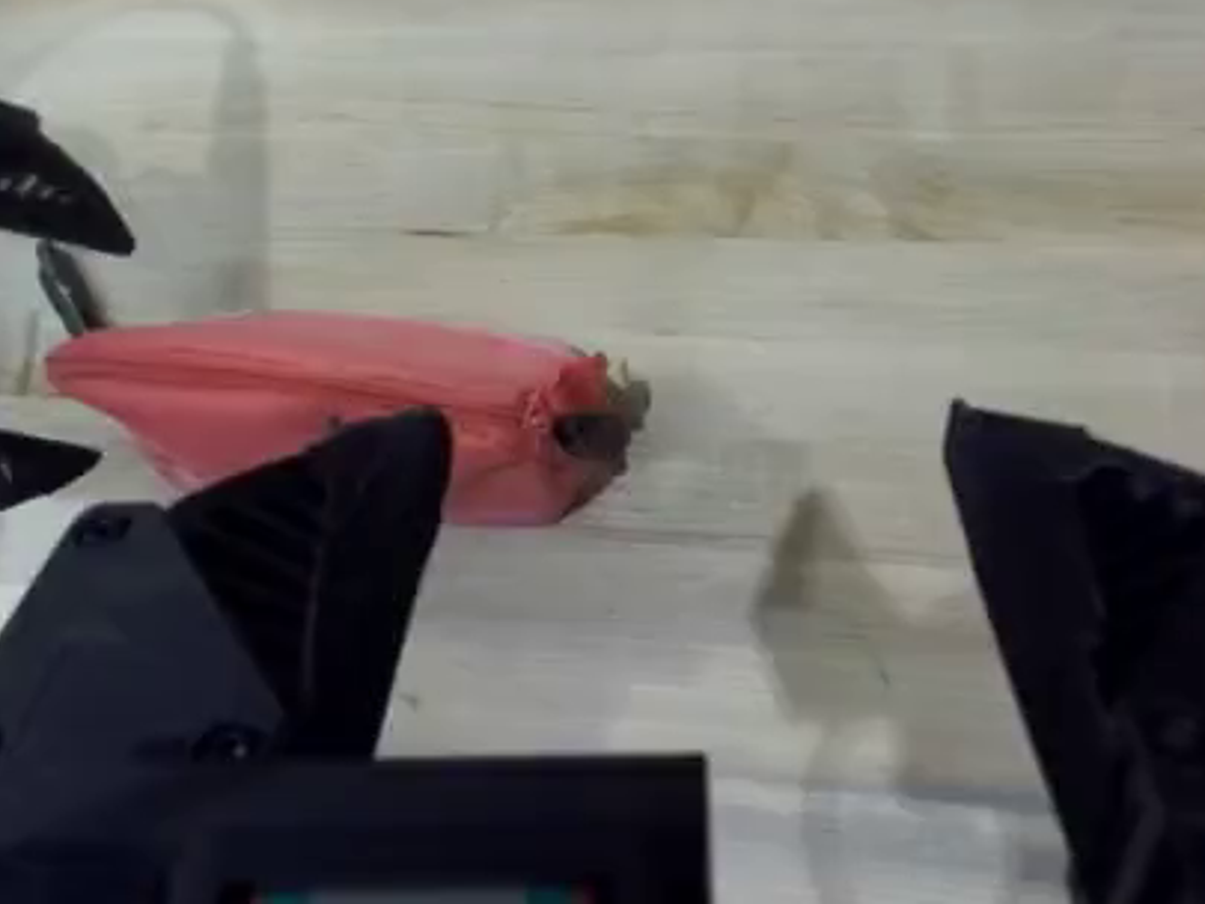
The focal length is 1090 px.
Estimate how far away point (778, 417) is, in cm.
46.4
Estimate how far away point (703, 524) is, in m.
0.461
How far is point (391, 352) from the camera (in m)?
0.422
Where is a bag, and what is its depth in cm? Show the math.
Location: (233, 388)
Edge pixels: (50, 375), (626, 444)
Span in pixels = sqrt((626 - 50)^2 + (444 - 375)^2) = 580 px
Actual span: about 23.8 cm
Distance = focal length * actual span / span in pixels = 1090 * 23.8 / 580 = 44.7 cm
